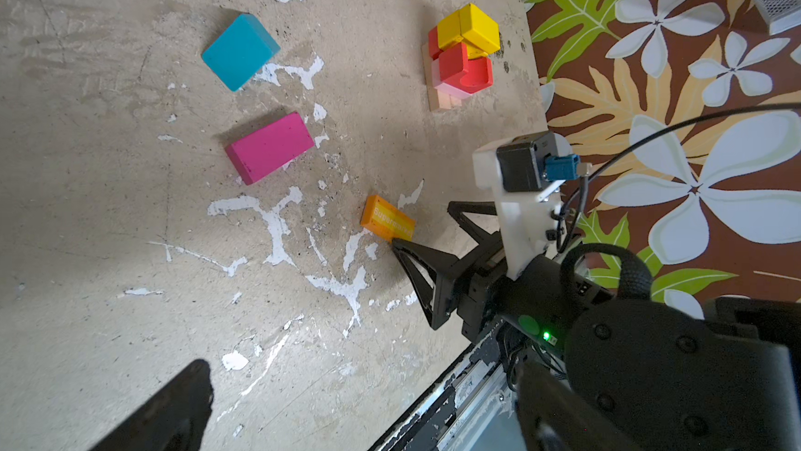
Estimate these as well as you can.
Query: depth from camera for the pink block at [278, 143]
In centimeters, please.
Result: About 23.0 cm from the camera.
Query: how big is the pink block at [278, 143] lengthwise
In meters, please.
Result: I'd guess 0.061 m.
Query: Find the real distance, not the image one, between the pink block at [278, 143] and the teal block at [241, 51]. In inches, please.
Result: They're about 2.5 in apart.
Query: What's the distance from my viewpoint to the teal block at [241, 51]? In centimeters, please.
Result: Maybe 21.6 cm.
